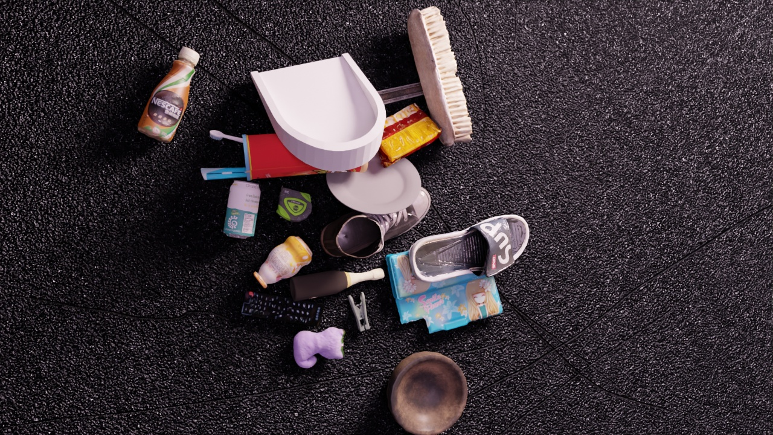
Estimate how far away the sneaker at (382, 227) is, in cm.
104.9
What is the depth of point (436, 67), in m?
1.048
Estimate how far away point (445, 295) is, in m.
1.115
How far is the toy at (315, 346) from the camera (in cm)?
106.7
